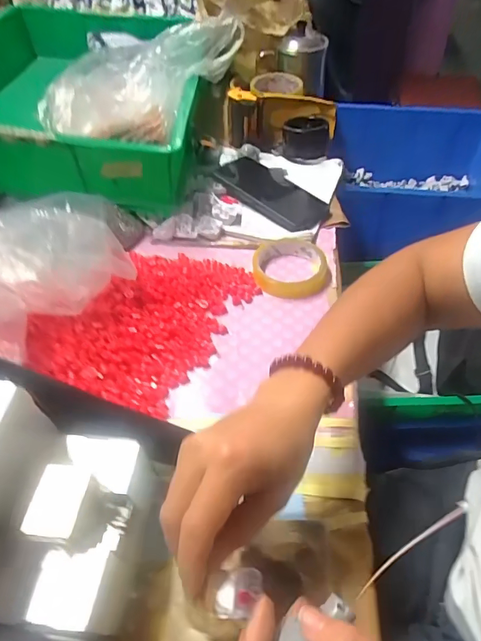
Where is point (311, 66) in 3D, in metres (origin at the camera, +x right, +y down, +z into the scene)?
(0.141, -0.448, 0.887)

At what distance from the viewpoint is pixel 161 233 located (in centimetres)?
60.9

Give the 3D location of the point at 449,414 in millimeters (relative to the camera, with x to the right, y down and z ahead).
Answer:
(387, 181, 715)

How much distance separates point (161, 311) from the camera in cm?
48.9

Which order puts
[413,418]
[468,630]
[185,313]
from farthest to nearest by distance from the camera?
[413,418]
[185,313]
[468,630]

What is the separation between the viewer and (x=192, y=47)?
29.84 inches

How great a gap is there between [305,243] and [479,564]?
1.356 feet

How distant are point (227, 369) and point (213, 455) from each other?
0.799ft

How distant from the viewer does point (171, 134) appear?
697 millimetres

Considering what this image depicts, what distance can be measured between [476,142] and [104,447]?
4.809 feet

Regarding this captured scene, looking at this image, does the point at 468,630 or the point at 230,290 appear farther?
the point at 230,290

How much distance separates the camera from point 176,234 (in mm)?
615

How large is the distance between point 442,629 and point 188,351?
1.213 ft

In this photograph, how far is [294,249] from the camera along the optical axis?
0.568 meters

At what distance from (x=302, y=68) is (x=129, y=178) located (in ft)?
1.583

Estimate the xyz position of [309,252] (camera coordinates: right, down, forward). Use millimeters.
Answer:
(93, -75, 561)

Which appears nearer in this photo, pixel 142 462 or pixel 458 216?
pixel 142 462

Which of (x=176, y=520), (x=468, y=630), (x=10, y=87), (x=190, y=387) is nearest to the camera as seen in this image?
(x=176, y=520)

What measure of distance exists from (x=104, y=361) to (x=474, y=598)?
0.405 metres

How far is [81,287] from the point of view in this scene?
0.460 m

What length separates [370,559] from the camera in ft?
0.949

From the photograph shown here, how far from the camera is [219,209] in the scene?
0.619 m

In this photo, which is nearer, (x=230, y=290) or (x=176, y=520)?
(x=176, y=520)
